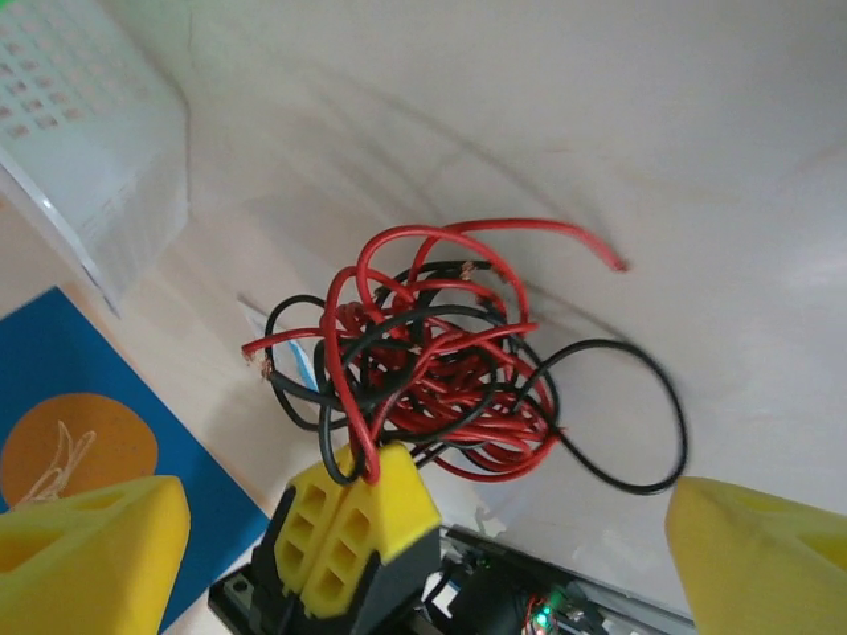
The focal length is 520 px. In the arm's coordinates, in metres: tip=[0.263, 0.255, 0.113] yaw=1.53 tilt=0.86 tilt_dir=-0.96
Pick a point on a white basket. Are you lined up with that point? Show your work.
White basket: pixel (93, 125)
Where the gripper would land, going straight down: (686, 219)
Error right in the image: about -0.278 m
Error up in the image: about -0.064 m, after correcting for the viewing angle (in raw pixels, the point is above the landing spot)
Image right, in the arm's axes = (cos(yaw), sin(yaw)) = (cos(1.53), sin(1.53)) = (0.041, 0.999)
Image up, in the arm's axes = (-sin(yaw), cos(yaw)) = (-0.999, 0.041)
Move = error right * image right + error up * image up = -0.278 * (0.041, 0.999) + (-0.064) * (-0.999, 0.041) = (0.053, -0.280) m
Target = tip + move = (0.263, 0.255) + (0.053, -0.280) = (0.316, -0.025) m
Length of the move = sqrt(0.053^2 + (-0.280)^2) = 0.285 m
Lined up (within 0.02 m)? 0.285 >= 0.02, so no
